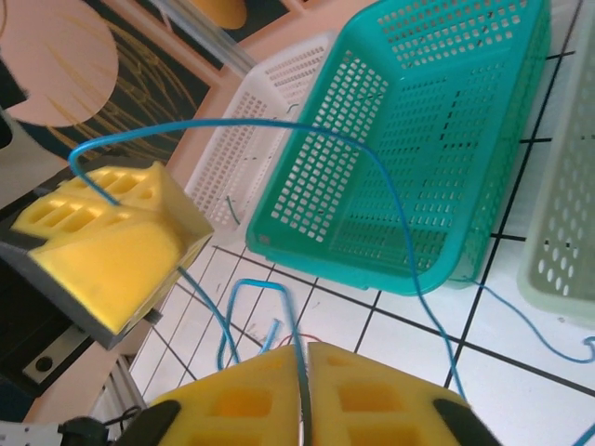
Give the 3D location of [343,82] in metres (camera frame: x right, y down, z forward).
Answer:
(0.061, -0.192, 0.486)

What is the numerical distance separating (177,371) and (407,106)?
54.3 cm

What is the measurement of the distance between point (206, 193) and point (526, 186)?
51.0 centimetres

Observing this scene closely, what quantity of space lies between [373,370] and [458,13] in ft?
1.518

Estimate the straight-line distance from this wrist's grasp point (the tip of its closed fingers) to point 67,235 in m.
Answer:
0.075

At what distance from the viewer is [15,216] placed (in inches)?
5.24

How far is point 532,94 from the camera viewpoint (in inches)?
13.69

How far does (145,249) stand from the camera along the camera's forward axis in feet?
0.335

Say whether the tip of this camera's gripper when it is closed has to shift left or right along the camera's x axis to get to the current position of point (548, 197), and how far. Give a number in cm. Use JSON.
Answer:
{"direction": "right", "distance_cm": 15.6}

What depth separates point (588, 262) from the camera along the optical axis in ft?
0.871

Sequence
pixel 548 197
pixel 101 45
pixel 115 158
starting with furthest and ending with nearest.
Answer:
pixel 101 45
pixel 548 197
pixel 115 158

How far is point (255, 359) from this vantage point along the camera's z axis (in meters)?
0.080

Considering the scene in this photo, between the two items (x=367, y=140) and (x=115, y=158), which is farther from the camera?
(x=367, y=140)

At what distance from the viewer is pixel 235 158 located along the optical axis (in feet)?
2.304

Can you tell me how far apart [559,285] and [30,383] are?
30.2 centimetres

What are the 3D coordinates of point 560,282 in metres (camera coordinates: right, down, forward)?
(0.178, 0.038, 0.246)

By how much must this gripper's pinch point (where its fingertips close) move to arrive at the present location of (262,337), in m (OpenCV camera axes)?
(-0.049, 0.114, 0.400)

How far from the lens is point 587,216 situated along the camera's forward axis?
26.8 cm

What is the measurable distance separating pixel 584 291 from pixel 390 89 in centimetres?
35.7

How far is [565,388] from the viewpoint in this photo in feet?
0.809

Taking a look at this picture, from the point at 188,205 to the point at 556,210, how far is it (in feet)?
0.769

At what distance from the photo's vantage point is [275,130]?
2.382 ft

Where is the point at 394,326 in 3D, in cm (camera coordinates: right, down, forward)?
(9.6, 9.8, 36.0)

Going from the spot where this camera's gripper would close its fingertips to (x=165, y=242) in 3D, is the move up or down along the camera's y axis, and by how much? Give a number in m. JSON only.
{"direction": "up", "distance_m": 0.030}

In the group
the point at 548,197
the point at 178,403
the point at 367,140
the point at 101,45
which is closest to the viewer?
the point at 178,403

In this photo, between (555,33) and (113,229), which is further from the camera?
(555,33)

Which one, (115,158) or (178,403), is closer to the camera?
(178,403)
